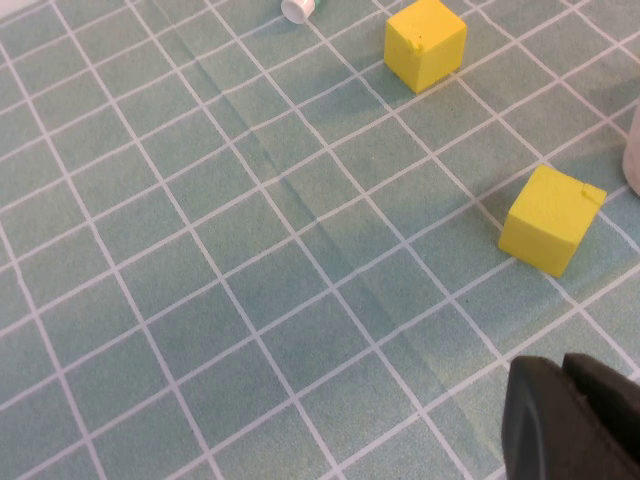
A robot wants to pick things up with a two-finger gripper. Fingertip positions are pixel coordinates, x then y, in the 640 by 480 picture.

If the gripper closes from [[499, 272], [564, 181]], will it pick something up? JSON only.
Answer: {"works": true}

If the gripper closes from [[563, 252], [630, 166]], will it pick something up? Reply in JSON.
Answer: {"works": false, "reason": "finger_hits_object"}

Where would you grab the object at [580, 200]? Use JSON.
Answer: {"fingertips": [[493, 207], [599, 257]]}

